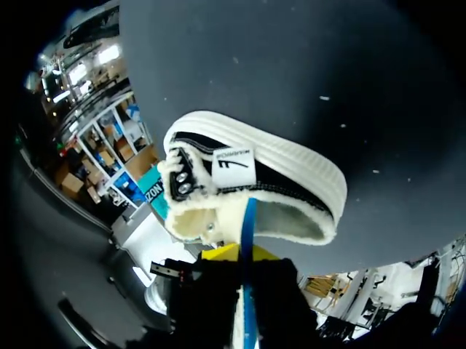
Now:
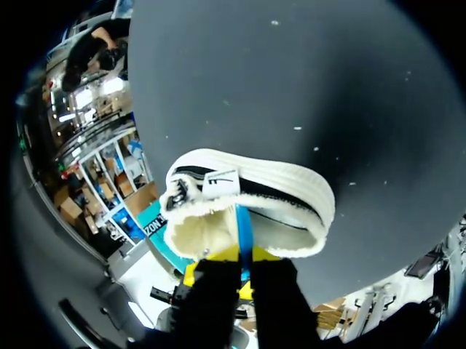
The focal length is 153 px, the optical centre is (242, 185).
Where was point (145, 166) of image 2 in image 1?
[145, 128]
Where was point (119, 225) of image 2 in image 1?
[120, 190]
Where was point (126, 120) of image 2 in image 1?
[123, 85]
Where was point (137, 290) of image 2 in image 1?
[141, 254]
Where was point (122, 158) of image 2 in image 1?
[121, 123]
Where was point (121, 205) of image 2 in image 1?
[122, 170]
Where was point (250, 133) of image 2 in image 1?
[262, 99]
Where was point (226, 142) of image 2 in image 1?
[233, 106]
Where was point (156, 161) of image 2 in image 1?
[155, 125]
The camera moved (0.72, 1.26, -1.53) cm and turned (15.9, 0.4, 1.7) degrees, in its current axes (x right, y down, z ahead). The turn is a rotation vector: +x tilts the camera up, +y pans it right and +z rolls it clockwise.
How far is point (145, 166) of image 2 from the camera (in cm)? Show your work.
Match in image 1: (145, 128)
Lens distortion: too large to triangulate
Estimated depth ~ 209.0 cm
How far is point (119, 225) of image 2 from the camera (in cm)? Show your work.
Match in image 1: (120, 190)
Lens distortion: too large to triangulate
Estimated depth ~ 237.3 cm
